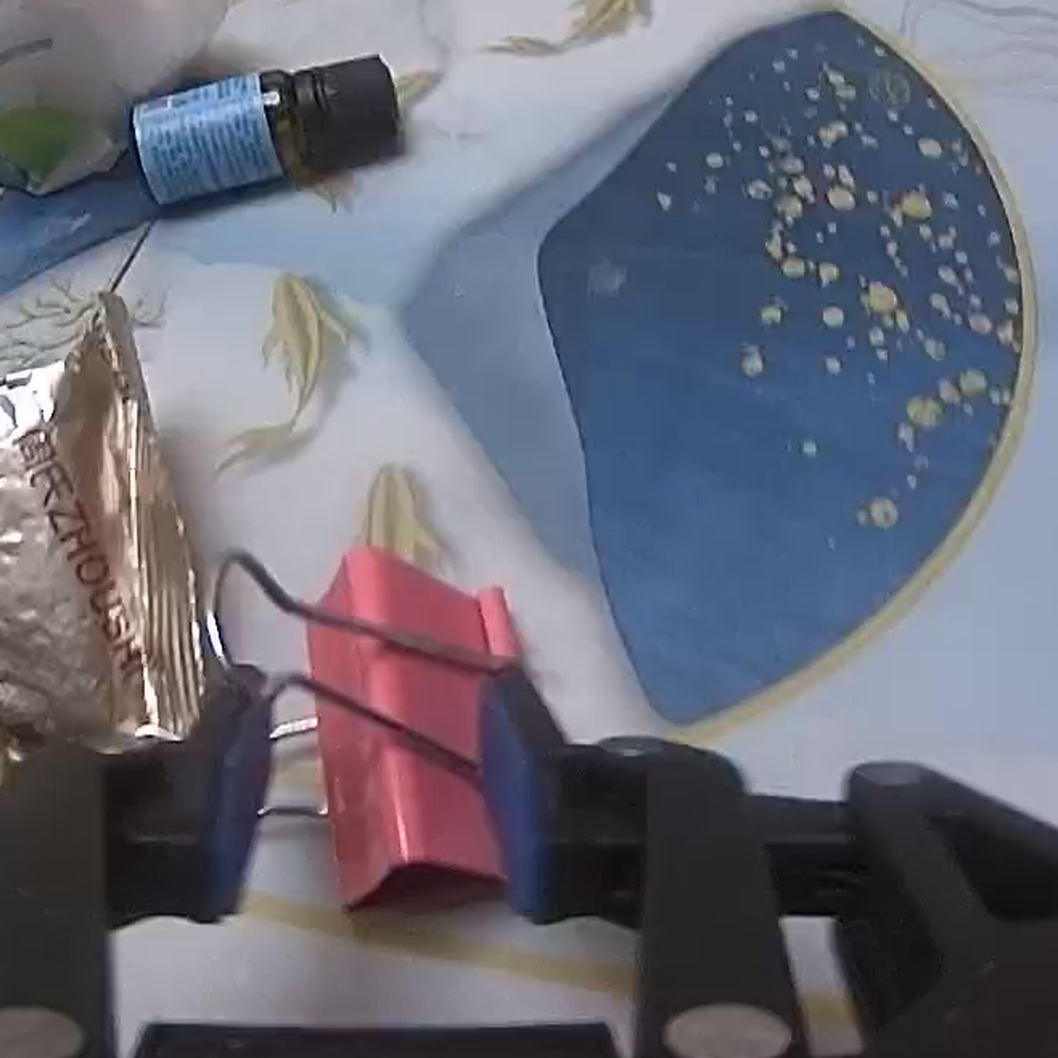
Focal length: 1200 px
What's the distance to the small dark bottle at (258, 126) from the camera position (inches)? 10.5 in
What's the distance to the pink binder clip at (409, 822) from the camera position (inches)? 6.1 in
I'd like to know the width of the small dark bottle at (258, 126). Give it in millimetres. 25 mm
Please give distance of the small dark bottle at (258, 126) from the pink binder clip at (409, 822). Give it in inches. 6.6 in
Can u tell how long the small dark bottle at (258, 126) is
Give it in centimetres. 6.1 cm
